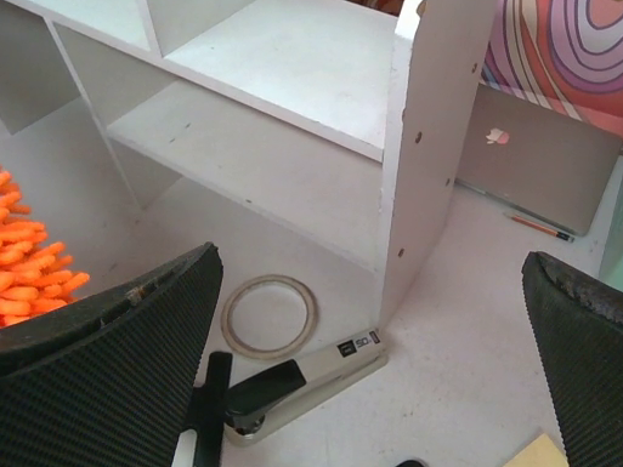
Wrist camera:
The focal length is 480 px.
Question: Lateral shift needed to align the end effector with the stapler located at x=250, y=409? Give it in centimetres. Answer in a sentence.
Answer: Lining my fingers up with the stapler located at x=250, y=409 takes a sideways move of 9.6 cm left.

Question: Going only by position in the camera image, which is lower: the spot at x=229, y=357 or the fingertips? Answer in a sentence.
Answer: In the camera image, the spot at x=229, y=357 appears lower than the fingertips.

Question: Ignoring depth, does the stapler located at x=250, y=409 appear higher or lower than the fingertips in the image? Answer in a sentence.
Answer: The stapler located at x=250, y=409 is lower in the image.

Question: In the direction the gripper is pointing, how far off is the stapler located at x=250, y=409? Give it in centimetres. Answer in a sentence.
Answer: Only counting the approach direction, the stapler located at x=250, y=409 is forward of the fingertip plane by 3.0 cm.

